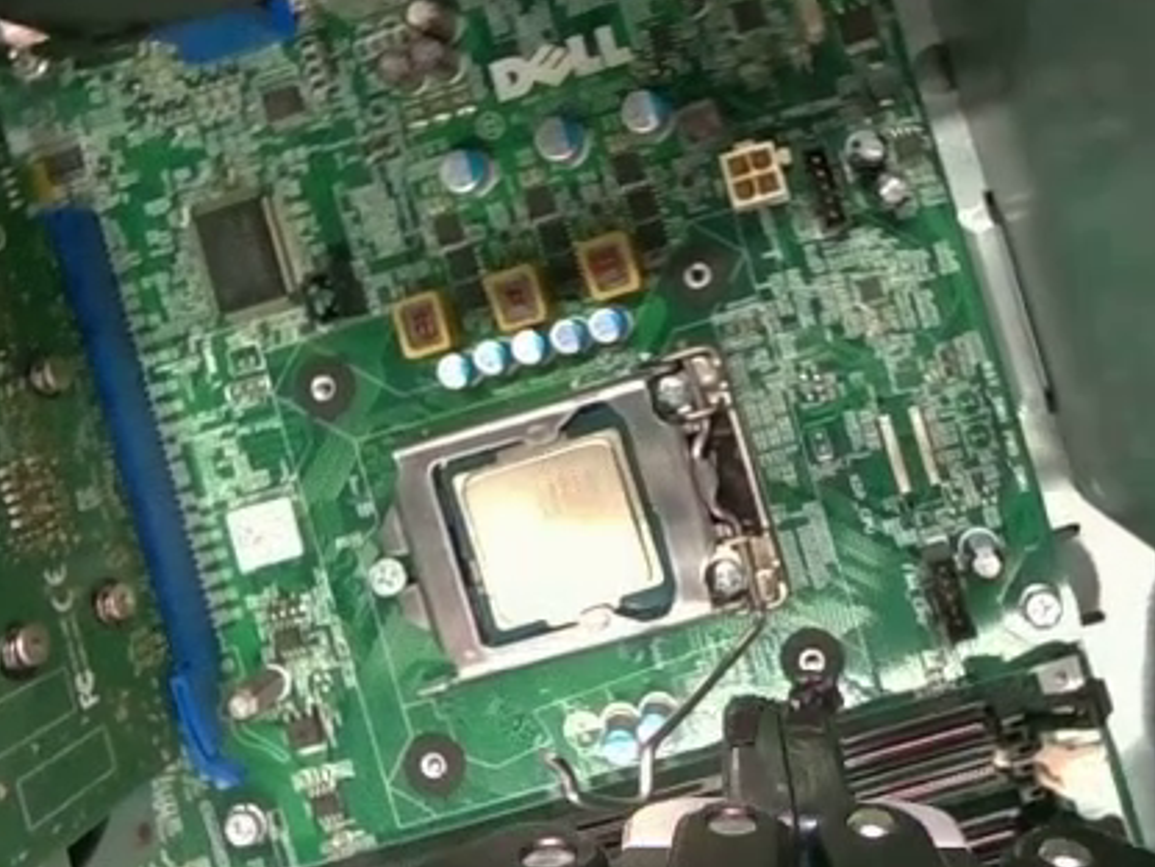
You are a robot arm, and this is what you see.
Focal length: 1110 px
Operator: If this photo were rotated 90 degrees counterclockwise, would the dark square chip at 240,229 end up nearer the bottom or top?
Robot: Bottom
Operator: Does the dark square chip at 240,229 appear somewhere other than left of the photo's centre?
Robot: No
